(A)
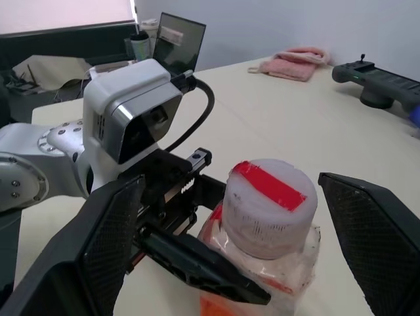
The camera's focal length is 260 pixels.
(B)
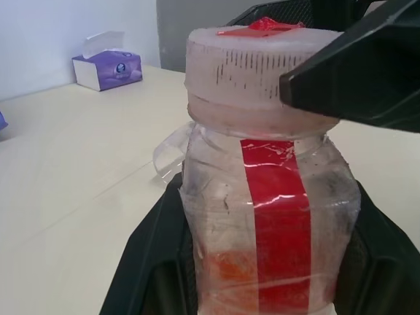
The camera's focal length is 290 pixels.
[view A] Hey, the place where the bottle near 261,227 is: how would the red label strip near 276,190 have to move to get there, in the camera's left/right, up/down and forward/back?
0.7 centimeters to the left, 1.4 centimeters down, 0.5 centimeters back
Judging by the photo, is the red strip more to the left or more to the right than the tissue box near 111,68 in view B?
right
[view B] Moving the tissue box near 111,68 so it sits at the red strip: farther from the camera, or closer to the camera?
closer
